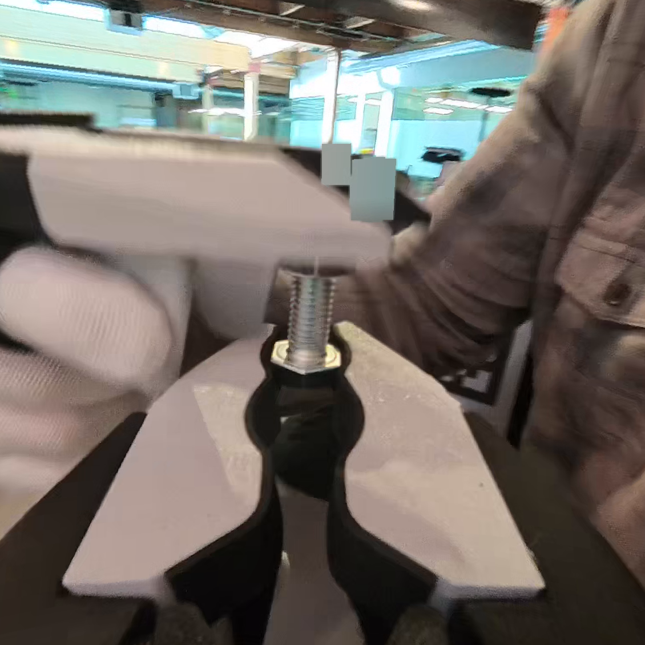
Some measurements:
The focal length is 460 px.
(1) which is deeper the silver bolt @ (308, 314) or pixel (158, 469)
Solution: the silver bolt @ (308, 314)
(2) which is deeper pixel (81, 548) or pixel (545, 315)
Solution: pixel (545, 315)
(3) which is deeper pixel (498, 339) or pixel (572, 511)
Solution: pixel (498, 339)
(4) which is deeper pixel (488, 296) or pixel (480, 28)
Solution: pixel (480, 28)
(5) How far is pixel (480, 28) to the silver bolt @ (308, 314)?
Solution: approx. 5689 mm
